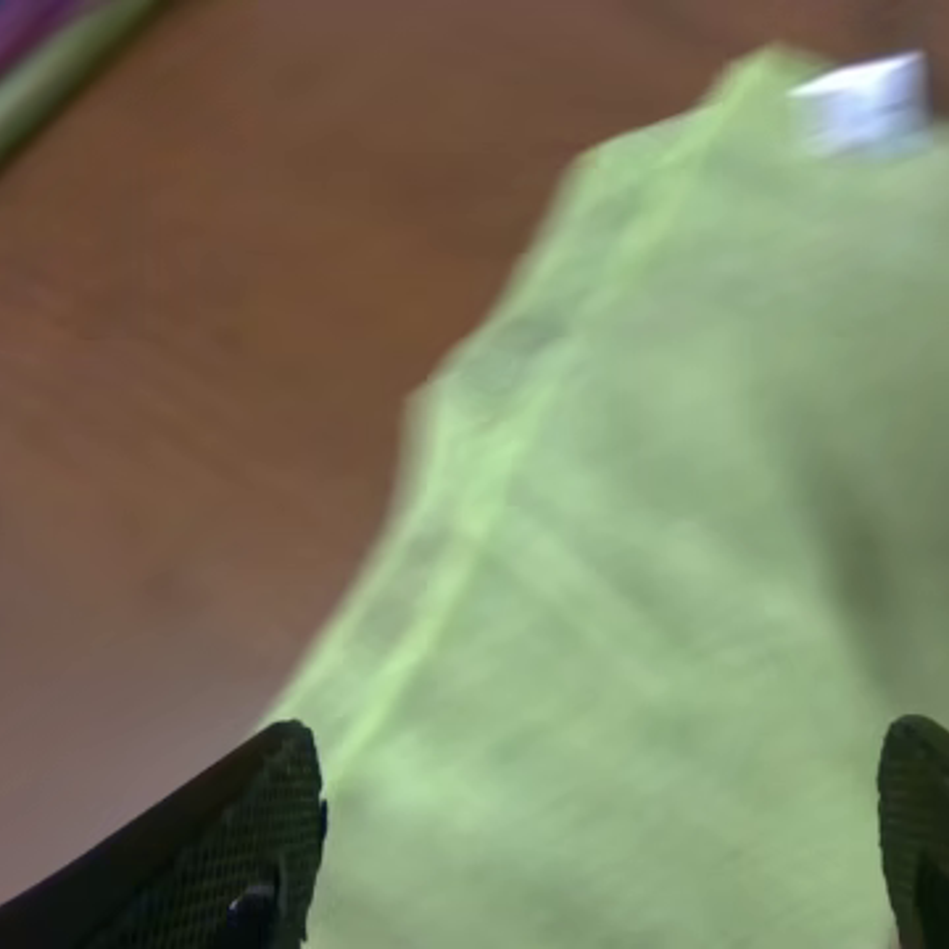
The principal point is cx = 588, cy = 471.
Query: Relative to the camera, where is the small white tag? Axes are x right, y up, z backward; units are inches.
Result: (3.1, 4.1, -9.4)
